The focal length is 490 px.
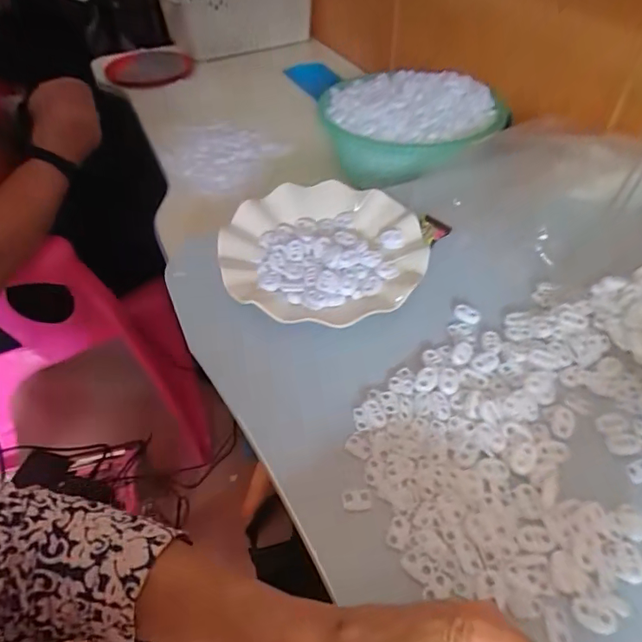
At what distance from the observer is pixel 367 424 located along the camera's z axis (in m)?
0.343

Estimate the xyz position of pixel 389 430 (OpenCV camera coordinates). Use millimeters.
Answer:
(48, 76, 340)

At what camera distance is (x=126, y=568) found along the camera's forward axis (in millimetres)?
270

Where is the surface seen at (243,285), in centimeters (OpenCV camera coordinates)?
(-6.5, -2.9, 40.9)

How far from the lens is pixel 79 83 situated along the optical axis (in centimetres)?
75.1

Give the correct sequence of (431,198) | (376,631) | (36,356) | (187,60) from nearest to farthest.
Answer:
(376,631)
(431,198)
(36,356)
(187,60)

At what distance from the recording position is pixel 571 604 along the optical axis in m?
0.268

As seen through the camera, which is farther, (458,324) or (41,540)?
(458,324)

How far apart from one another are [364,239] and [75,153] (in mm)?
689

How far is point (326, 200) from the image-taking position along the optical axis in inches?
19.26

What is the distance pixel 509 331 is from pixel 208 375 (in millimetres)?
722

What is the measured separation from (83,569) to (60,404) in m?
1.142

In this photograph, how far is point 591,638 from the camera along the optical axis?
0.258 m

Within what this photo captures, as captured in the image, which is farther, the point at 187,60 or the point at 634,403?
the point at 187,60

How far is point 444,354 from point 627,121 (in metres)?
0.349

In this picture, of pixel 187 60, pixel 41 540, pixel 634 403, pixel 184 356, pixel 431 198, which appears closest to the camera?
pixel 41 540

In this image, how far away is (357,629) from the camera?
21.7 centimetres

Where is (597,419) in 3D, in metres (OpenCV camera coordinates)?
(0.195, 0.069, 0.344)

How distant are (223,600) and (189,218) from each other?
0.623 meters

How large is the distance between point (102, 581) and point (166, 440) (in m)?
1.060

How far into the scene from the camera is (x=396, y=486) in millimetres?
312

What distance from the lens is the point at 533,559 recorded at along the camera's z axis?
0.283 m

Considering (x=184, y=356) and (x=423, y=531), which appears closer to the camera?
(x=423, y=531)
